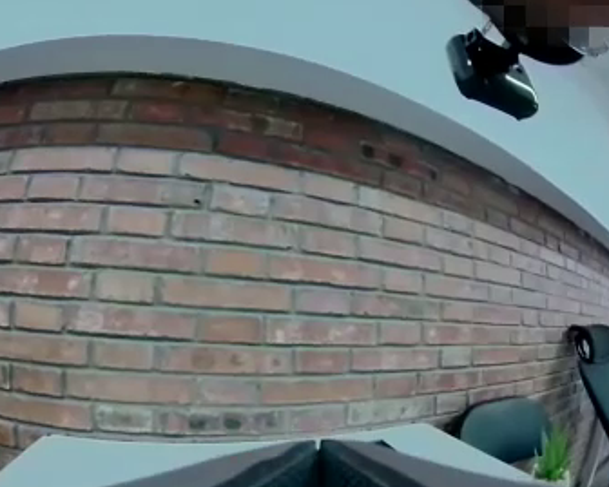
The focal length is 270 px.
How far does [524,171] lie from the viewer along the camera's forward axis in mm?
634

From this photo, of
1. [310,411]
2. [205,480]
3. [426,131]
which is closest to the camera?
[205,480]

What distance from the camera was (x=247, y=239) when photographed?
0.49m

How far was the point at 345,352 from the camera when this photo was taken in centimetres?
49.6

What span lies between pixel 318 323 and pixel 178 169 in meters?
0.38

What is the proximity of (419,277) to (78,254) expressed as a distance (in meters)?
0.68

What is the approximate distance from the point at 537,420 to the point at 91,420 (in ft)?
3.57

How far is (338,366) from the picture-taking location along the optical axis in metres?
0.48

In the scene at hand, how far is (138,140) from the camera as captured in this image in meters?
0.48

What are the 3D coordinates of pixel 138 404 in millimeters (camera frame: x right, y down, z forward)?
(-288, 258, 370)

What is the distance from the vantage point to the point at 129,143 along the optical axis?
1.547 feet

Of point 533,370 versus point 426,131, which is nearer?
point 426,131

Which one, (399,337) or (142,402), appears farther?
(399,337)

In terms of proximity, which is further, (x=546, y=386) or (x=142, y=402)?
(x=546, y=386)

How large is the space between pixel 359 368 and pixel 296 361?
5.31 inches

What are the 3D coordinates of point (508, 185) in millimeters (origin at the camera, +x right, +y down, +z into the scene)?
(643, -215, 770)

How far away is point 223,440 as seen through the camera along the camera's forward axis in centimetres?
39.2

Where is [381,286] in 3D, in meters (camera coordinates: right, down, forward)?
(0.161, 0.087, 0.551)

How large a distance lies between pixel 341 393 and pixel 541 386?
0.80 metres

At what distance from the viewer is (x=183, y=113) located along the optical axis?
0.51m

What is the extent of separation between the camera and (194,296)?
44.4 cm

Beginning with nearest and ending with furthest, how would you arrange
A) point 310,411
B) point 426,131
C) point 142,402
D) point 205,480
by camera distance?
point 205,480 → point 142,402 → point 310,411 → point 426,131

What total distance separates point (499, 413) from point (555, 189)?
0.68m
